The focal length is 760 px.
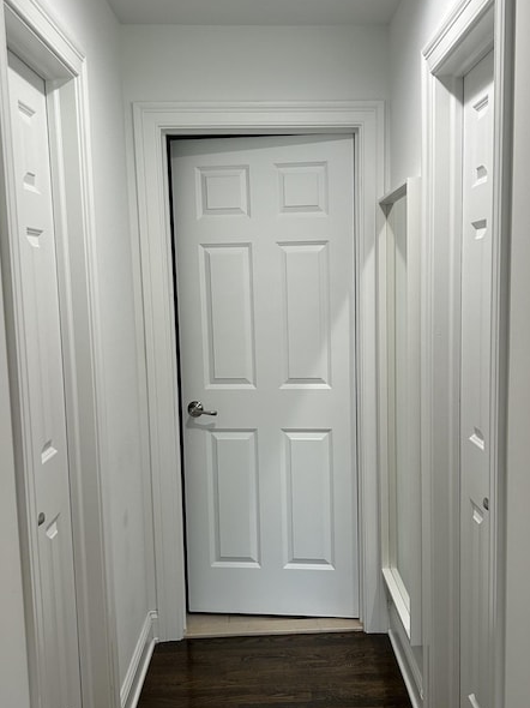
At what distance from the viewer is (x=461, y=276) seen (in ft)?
6.96

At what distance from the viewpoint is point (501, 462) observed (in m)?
1.49

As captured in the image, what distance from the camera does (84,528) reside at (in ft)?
7.40

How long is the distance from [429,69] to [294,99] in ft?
2.84

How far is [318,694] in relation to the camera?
2653 mm

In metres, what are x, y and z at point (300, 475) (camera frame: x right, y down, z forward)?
(0.15, 0.51, 3.19)

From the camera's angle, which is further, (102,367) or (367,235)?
(367,235)

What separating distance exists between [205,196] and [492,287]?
1.80 meters

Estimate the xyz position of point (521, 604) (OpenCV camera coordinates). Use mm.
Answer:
(487, 476, 1410)

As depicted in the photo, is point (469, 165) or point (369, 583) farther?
point (369, 583)

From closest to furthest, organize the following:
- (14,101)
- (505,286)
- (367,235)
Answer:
(505,286), (14,101), (367,235)

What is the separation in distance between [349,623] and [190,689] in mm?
783

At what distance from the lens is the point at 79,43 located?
219 cm

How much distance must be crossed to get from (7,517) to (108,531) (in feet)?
2.84

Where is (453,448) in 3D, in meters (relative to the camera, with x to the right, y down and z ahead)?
(0.55, 0.27, 2.19)

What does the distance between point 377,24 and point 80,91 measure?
4.13 ft

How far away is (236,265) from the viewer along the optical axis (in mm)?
3114

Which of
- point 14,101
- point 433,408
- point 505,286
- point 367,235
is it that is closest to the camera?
point 505,286

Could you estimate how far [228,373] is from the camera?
10.4 feet

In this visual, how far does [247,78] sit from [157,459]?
1.49m

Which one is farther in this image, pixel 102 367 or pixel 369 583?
pixel 369 583

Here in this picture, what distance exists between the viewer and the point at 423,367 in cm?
228

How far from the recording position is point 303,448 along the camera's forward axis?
3.17 m
